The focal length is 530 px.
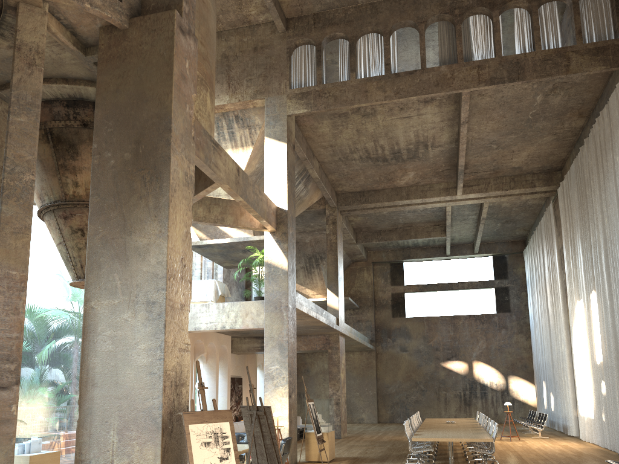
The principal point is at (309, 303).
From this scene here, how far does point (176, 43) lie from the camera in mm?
6617

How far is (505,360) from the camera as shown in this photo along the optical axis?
2725cm

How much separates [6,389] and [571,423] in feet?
60.1

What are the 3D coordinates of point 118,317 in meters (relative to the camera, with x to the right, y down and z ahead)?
(-2.22, 0.16, 6.17)

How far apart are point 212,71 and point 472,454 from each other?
10.4 meters

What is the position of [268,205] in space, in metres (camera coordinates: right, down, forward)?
(-0.99, -2.36, 12.68)

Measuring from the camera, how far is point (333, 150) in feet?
56.0

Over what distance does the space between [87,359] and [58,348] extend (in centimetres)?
4800

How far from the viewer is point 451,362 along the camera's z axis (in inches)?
1099

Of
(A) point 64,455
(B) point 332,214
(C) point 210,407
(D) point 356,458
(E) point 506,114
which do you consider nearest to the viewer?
(D) point 356,458

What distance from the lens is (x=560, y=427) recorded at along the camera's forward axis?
20.6 m

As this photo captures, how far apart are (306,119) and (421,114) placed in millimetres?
3248

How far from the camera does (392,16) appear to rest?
13404 mm

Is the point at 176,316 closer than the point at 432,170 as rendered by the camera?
Yes

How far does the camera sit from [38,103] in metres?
6.23

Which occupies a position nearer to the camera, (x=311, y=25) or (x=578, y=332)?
(x=311, y=25)

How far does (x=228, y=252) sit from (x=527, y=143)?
10066 millimetres

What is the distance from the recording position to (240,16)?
14057 millimetres

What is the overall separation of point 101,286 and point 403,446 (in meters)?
12.6

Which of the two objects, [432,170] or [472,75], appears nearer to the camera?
[472,75]

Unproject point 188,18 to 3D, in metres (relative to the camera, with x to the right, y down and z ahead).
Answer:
(-1.59, -3.75, 6.97)

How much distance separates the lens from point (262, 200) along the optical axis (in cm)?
1226

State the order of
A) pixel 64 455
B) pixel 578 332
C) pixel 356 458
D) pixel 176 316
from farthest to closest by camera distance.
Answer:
pixel 64 455
pixel 578 332
pixel 356 458
pixel 176 316
